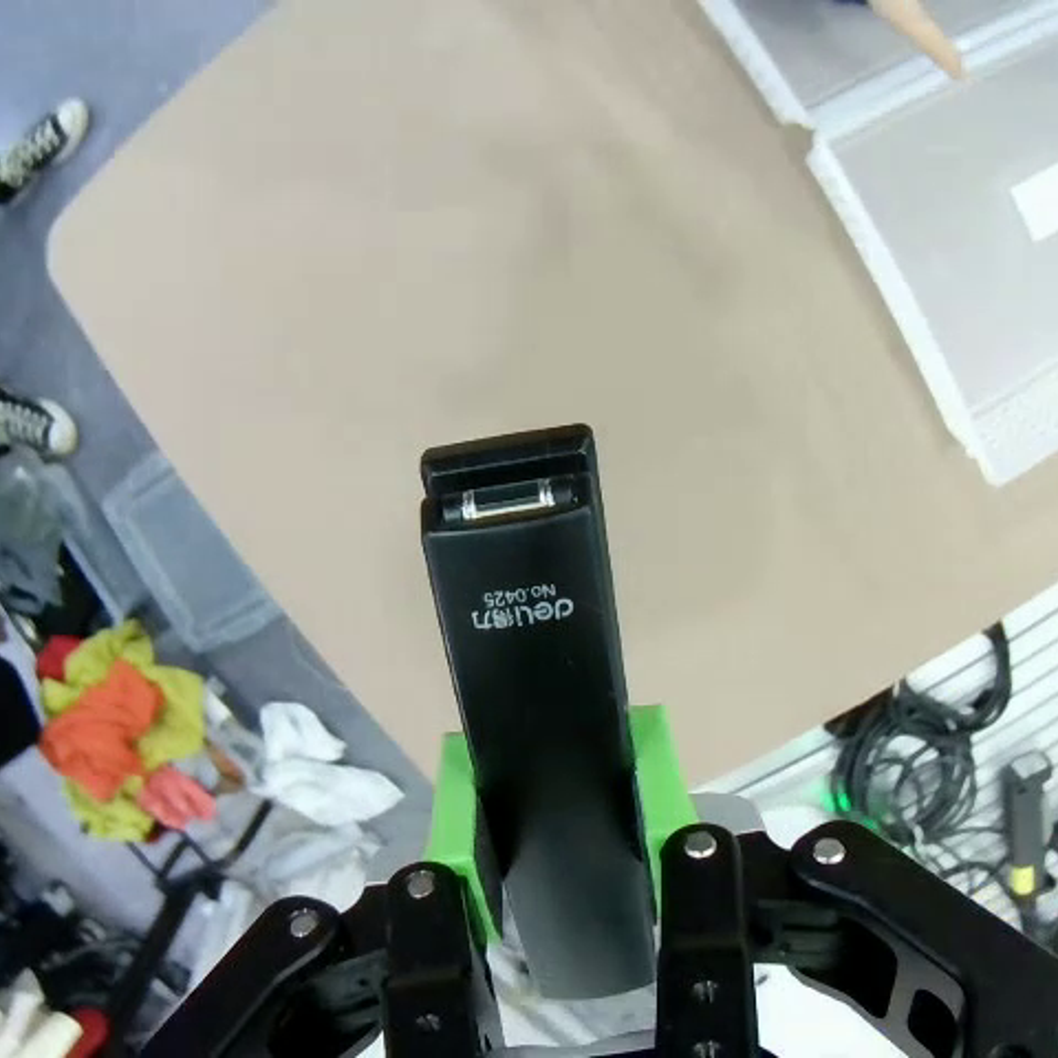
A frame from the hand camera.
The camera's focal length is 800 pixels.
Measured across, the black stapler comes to 0.028 meters.
